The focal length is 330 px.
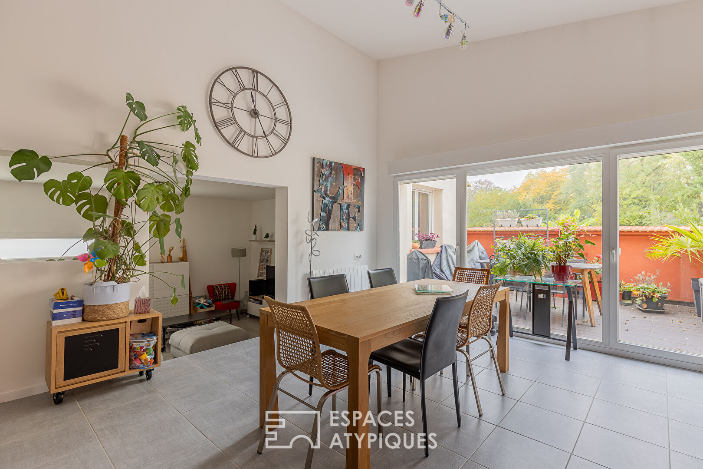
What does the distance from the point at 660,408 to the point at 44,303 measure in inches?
183

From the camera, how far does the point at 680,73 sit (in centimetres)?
310

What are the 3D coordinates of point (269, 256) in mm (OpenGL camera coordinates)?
(-1814, -496, -7418)

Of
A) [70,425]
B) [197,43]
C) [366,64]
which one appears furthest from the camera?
[366,64]

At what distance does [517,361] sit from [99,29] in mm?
4644

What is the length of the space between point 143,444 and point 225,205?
245 inches

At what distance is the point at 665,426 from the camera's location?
86.2 inches

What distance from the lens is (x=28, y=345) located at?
2.53 metres

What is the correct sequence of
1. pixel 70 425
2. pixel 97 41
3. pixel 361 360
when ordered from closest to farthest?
pixel 361 360, pixel 70 425, pixel 97 41

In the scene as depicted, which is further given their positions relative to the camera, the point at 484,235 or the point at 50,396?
the point at 484,235

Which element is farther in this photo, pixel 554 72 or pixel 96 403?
pixel 554 72

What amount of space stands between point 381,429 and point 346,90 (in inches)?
165

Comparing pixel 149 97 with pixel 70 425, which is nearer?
pixel 70 425

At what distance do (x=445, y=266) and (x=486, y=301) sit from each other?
2131 mm

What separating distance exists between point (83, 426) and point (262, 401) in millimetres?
1154

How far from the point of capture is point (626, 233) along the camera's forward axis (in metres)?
3.44

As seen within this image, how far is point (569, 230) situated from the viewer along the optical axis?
374 cm

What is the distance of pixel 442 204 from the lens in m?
4.73

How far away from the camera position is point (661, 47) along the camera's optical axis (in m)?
3.18

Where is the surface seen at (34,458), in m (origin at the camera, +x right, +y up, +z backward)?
(-1.73, -1.23, -1.83)

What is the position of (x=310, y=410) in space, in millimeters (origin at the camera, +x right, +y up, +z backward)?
(-295, -1261, -2402)

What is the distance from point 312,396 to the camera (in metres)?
2.57

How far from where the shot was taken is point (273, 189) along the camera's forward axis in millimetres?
5863
